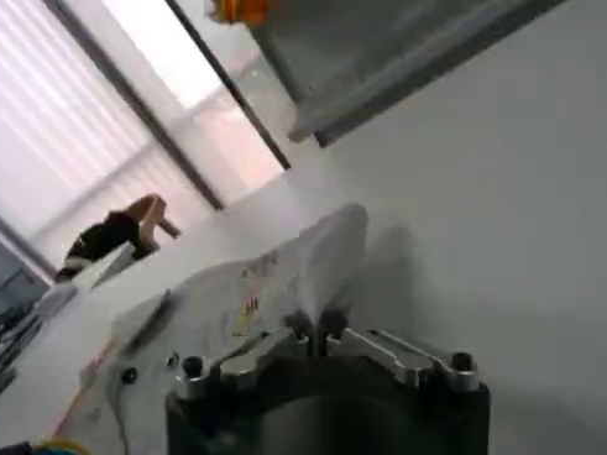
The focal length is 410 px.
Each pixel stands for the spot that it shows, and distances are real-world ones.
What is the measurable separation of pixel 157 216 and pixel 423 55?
1.172 metres

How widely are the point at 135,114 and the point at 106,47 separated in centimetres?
28.6

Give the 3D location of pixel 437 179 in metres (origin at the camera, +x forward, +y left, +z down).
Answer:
(0.331, -0.108, -0.038)

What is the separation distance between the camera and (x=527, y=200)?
24.6cm

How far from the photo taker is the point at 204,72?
1.714 metres

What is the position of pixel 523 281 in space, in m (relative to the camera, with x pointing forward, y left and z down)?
(0.201, -0.109, 0.027)

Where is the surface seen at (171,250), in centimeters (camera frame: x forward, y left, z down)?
(66.8, 21.6, 3.7)

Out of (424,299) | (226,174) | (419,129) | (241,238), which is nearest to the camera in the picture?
(424,299)

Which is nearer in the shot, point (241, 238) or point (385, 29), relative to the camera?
point (241, 238)

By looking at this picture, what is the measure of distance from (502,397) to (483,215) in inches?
5.07

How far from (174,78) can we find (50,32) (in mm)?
568

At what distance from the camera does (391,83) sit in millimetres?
1036

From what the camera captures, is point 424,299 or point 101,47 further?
point 101,47

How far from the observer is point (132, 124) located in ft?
6.270

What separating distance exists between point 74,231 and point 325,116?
1851 mm

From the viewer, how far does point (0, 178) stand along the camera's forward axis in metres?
2.192

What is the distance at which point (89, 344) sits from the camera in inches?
21.44

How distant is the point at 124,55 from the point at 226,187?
710 mm

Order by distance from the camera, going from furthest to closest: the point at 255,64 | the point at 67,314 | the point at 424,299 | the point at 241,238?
the point at 255,64
the point at 67,314
the point at 241,238
the point at 424,299

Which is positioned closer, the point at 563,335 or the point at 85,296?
the point at 563,335

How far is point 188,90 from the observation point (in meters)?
1.774

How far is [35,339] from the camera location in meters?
0.787

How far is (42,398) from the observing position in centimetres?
48.7
